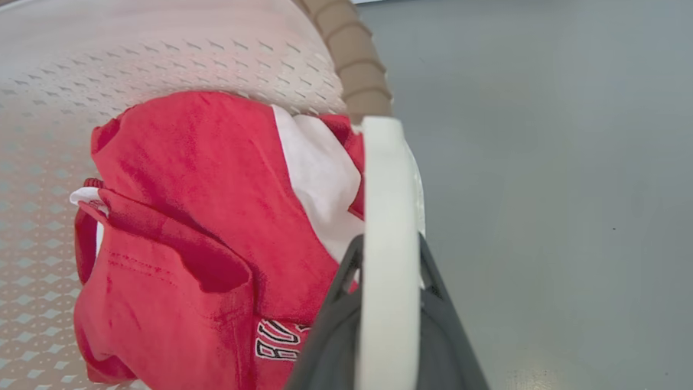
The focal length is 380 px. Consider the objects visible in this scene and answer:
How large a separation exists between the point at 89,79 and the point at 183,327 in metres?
0.136

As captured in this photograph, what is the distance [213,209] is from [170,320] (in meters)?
0.054

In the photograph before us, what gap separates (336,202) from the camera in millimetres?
159

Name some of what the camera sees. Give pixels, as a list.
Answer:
- white loop handle (386,194)

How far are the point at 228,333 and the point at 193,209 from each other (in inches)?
2.41

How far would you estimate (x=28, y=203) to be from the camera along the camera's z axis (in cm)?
23.4

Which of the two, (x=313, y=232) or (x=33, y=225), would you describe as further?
(x=33, y=225)

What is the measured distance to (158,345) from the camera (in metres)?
0.186

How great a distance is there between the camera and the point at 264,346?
174mm

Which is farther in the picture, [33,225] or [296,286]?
[33,225]

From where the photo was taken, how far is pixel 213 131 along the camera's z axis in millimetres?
184

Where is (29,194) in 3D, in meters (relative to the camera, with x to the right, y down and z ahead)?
(-0.189, 0.000, 0.233)

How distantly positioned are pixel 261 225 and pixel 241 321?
4.3cm

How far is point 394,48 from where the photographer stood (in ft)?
1.263

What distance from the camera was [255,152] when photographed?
0.173 m

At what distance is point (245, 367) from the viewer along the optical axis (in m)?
0.173

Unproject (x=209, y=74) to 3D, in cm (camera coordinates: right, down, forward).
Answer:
(-6.6, -5.8, 18.3)
